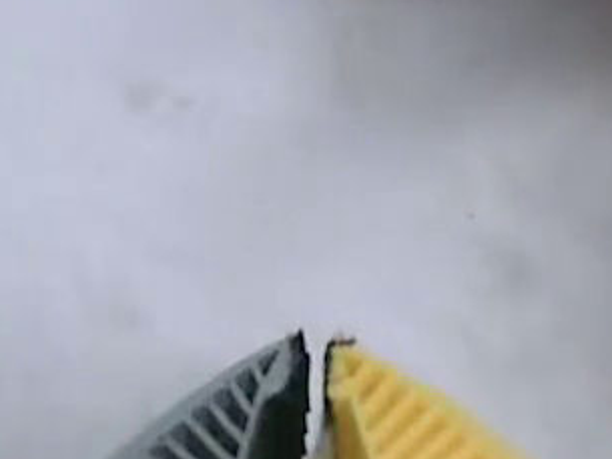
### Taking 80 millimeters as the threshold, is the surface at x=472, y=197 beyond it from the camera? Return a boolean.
True

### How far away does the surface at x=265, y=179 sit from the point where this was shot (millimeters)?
Depth: 206 millimeters.

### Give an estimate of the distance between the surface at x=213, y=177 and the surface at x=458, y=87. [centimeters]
I'd say 6.0 centimeters.

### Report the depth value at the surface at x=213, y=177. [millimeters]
It's about 211 millimeters away.

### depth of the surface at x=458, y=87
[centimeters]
Depth: 19.9 centimeters.

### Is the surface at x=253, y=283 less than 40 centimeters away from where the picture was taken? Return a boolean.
True

